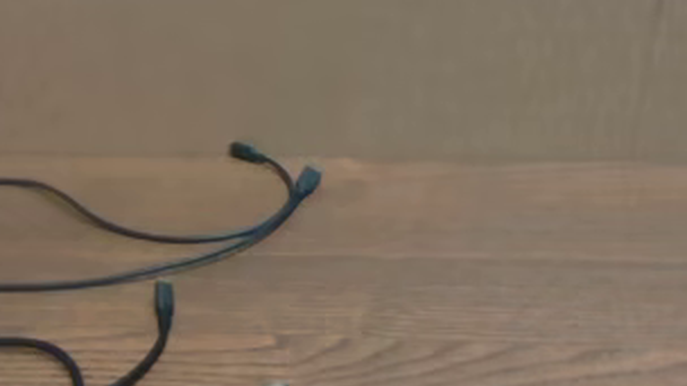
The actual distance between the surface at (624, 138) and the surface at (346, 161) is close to 23 cm.
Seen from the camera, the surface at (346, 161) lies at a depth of 62 cm.
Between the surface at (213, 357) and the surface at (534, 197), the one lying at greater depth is the surface at (534, 197).
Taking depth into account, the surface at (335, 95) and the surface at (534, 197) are 18 cm apart.
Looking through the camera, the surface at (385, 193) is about 57 cm away.
